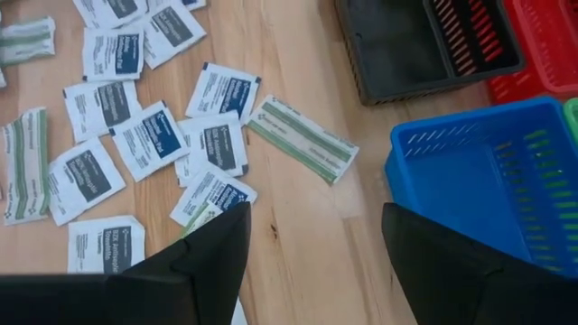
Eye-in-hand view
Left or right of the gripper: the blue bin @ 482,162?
Right
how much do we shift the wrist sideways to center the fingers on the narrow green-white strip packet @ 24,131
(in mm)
222 mm left
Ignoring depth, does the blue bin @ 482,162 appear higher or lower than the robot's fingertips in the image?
Higher
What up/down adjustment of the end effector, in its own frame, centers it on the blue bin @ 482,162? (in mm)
27 mm down
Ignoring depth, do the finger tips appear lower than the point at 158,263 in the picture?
No
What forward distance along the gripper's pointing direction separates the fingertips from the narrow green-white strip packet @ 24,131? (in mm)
130 mm
